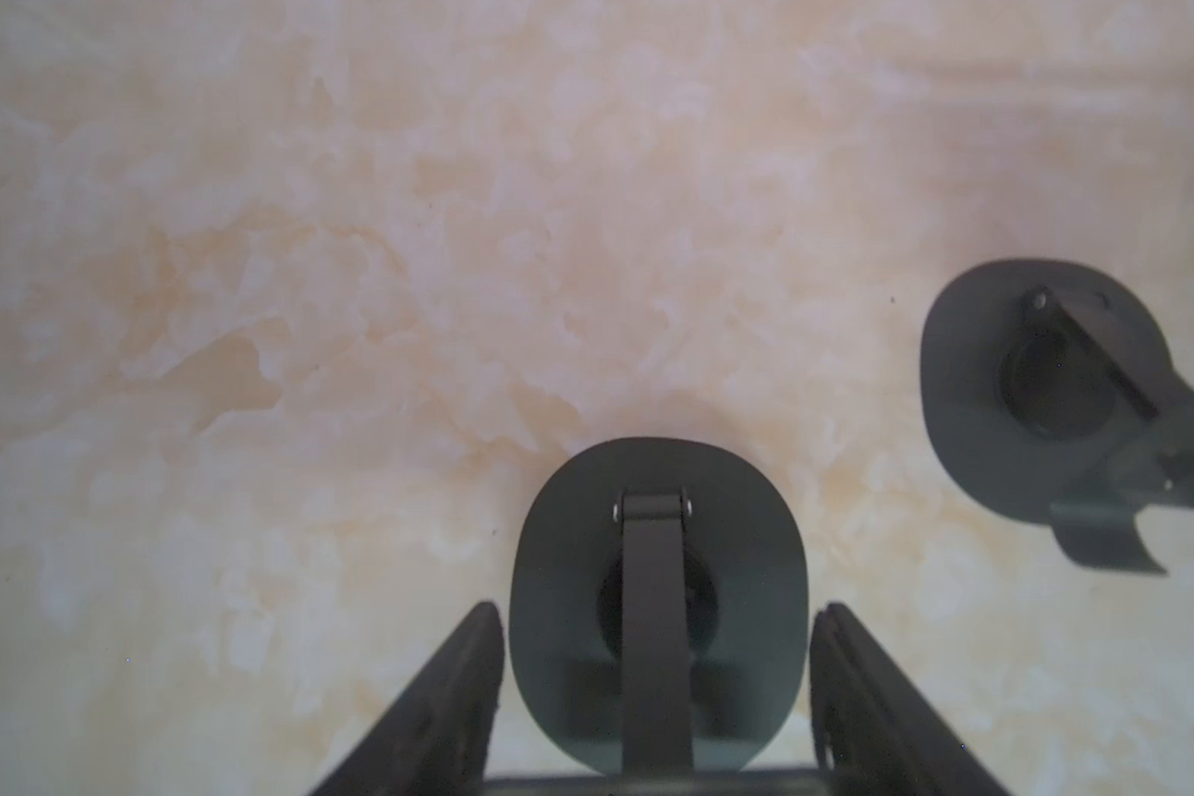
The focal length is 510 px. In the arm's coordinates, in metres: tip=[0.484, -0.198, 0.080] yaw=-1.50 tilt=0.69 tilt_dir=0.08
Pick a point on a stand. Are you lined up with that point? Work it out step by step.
Stand: at (657, 579)
Where the gripper would land if lowered vertically: (652, 608)
Error right in the image ≈ 0.001 m
Error up in the image ≈ 0.004 m
Image right, in the arm's axes = (cos(yaw), sin(yaw)) = (cos(-1.50), sin(-1.50)) = (0.071, -0.997)
Image up, in the arm's axes = (-sin(yaw), cos(yaw)) = (0.997, 0.071)
Move = error right × image right + error up × image up = 0.001 × (0.071, -0.997) + 0.004 × (0.997, 0.071) = (0.004, -0.001) m
New position = tip + move = (0.484, -0.198) + (0.004, -0.001) = (0.488, -0.199) m
Length of the move = √(0.004² + (-0.001)²) = 0.004 m
Lined up (within 0.02 m)? 0.004 < 0.02, so yes
